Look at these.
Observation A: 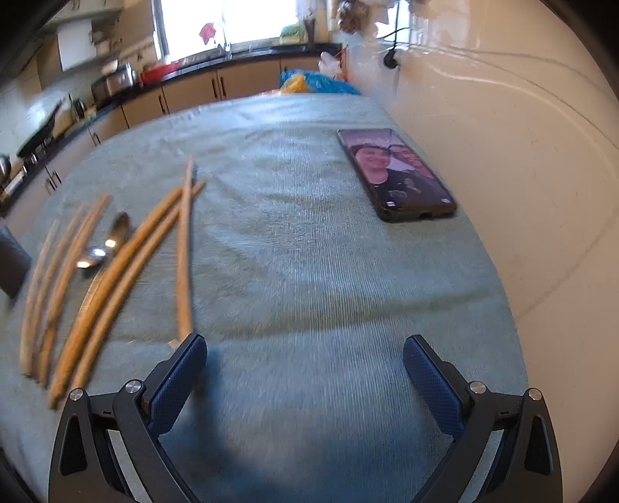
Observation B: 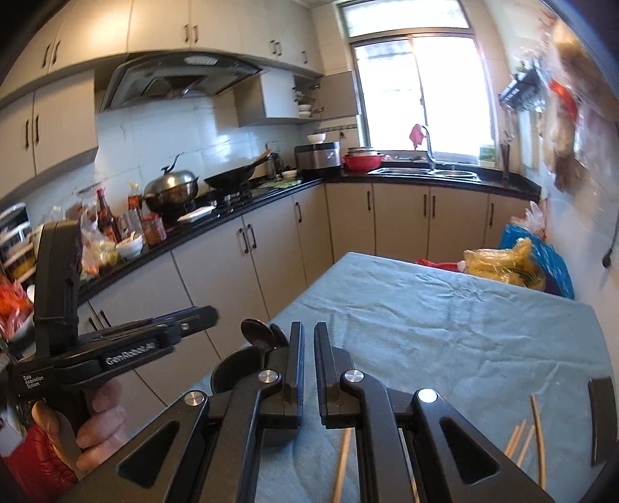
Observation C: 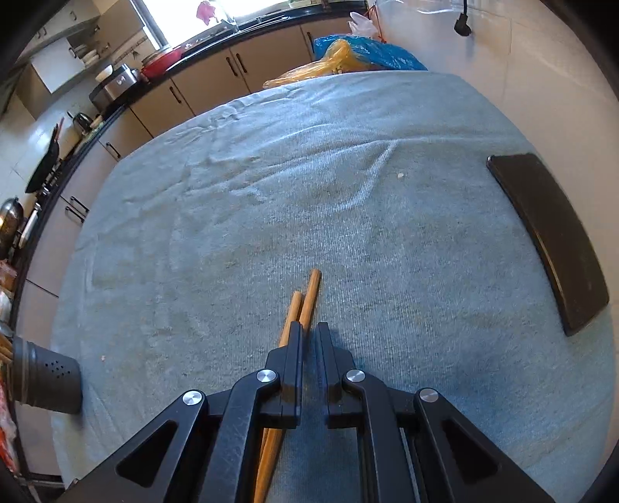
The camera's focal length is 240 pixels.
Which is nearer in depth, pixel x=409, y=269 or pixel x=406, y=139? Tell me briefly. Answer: Should be pixel x=409, y=269.
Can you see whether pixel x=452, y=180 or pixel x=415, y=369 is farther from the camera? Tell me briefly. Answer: The more distant is pixel x=452, y=180.
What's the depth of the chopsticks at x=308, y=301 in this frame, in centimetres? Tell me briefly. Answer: Roughly 14.1 cm.
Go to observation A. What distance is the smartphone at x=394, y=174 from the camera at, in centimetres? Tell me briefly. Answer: Estimated at 19.5 cm.
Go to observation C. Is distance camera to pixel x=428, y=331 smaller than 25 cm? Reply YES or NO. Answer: YES.
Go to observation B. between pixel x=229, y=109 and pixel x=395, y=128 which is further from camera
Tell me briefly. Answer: It would be pixel x=395, y=128.
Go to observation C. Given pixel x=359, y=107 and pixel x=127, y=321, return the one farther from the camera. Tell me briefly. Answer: Farther: pixel x=359, y=107
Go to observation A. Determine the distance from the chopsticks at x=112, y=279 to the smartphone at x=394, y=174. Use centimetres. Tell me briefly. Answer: Around 25.7 cm, point to point.
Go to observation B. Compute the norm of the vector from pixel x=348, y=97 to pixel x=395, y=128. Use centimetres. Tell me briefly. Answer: I'd say 48.6 cm.
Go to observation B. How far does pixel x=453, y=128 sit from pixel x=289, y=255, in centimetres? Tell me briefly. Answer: Around 162.4 cm.
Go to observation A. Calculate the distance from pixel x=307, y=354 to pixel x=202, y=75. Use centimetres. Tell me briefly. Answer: roughly 154.0 cm
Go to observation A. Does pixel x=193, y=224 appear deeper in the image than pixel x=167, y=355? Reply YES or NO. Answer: YES.
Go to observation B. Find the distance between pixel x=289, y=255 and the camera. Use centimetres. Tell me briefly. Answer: 144.1 cm, roughly.
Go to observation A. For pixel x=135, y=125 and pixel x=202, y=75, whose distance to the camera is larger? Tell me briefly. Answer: Farther: pixel x=135, y=125
